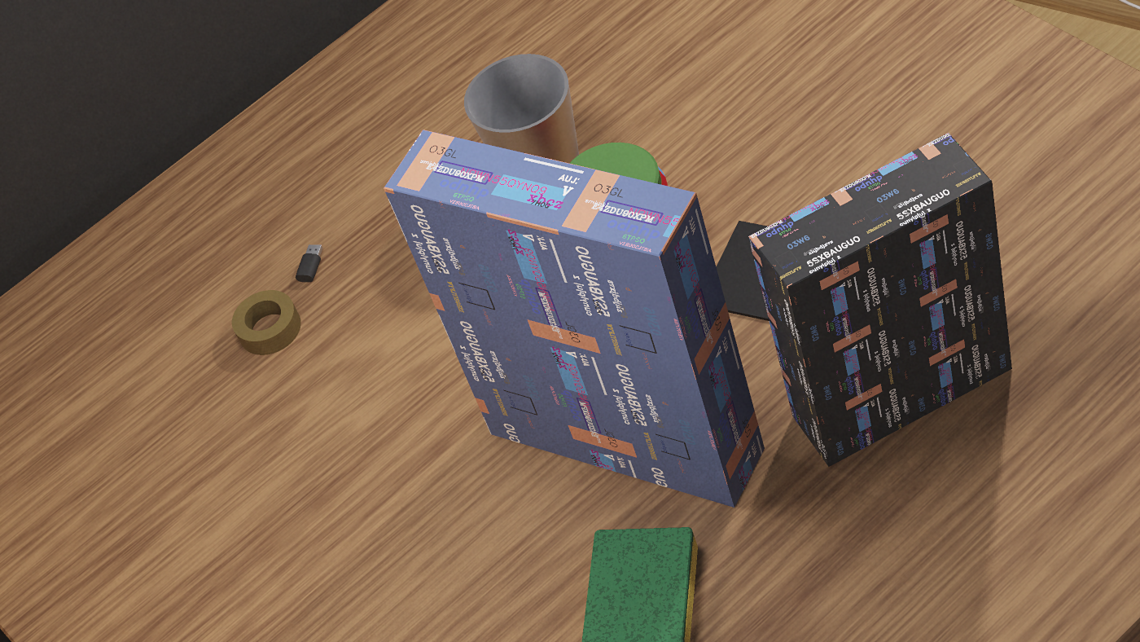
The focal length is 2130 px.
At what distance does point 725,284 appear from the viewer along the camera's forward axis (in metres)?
1.705

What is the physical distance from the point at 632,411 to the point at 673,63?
1.498ft

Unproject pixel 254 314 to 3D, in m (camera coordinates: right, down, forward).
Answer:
(-0.266, -0.006, 1.791)

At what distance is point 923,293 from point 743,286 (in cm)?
24.1

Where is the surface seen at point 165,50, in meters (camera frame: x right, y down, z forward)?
(-0.366, -0.245, 1.928)

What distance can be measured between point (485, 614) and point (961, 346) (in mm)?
399

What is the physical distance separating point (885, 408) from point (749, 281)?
0.632ft

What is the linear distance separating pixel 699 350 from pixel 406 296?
40.3cm

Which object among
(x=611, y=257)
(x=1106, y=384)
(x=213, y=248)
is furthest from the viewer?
(x=213, y=248)

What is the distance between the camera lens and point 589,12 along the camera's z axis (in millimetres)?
1943

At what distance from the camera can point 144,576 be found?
1.658m

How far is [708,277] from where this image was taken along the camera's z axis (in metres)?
1.429

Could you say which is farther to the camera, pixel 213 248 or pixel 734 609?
pixel 213 248

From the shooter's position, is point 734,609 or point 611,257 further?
point 734,609

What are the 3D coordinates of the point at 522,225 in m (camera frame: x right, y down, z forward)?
(-0.031, -0.063, 1.399)

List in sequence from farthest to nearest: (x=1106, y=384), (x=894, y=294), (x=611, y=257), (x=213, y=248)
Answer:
(x=213, y=248) → (x=1106, y=384) → (x=894, y=294) → (x=611, y=257)

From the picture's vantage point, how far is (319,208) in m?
1.865

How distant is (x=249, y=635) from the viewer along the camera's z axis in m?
1.602

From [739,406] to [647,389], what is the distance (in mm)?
81

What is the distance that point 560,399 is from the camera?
1567 millimetres

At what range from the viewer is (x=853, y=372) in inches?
59.53

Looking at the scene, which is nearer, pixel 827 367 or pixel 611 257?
pixel 611 257

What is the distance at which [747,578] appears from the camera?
1.535 metres
